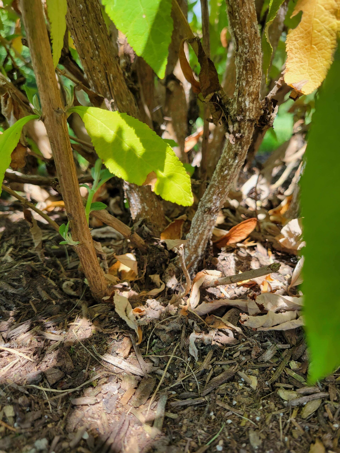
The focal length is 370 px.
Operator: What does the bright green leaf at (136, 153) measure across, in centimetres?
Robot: 3.8 centimetres
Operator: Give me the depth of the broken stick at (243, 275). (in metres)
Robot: 0.295 metres
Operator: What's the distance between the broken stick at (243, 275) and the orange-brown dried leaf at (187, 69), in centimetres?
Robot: 16.5 centimetres
